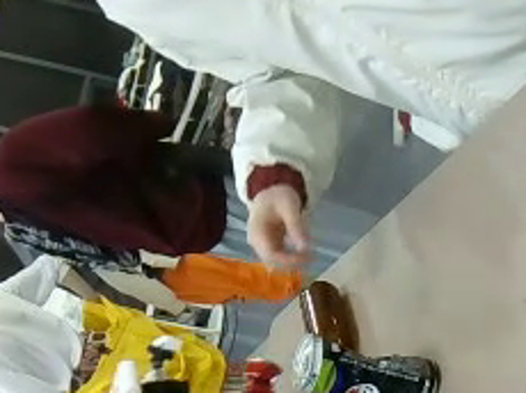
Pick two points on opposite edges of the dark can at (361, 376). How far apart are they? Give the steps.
Actual size ≈ 13.9 cm
Edge pixels: (293, 363), (437, 391)
Size in pixels = √((437 − 293)² + (391 − 363)²) = 147 px
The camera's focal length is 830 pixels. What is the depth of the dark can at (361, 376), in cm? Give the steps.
Distance = focal length × actual size ÷ size in pixels = 830 × 13.9 ÷ 147 = 78.5 cm
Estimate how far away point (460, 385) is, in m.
0.743
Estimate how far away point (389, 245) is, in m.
0.961
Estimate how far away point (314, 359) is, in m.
0.760
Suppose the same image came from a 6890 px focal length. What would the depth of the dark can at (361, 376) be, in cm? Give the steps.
Distance = focal length × actual size ÷ size in pixels = 6890 × 13.9 ÷ 147 = 651.5 cm
